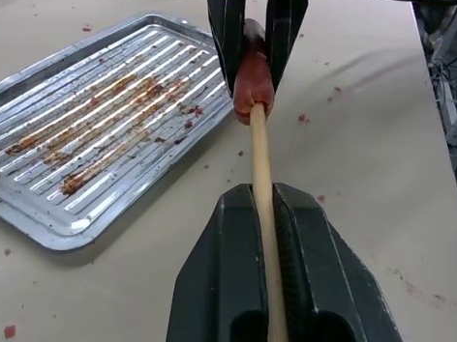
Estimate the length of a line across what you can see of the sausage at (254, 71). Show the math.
Actual size ≈ 1.1 cm
Endpoints: (237, 71), (269, 71)
Size in pixels = 269 - 237 = 32 px
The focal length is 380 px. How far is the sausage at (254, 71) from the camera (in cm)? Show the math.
Depth = focal length × actual size / size in pixels = 380 × 1.1 / 32 = 13.1 cm
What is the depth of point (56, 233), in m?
0.18
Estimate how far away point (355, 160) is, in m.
0.25
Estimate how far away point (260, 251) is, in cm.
6.9
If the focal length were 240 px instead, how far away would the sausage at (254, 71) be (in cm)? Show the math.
Depth = focal length × actual size / size in pixels = 240 × 1.1 / 32 = 8.2 cm
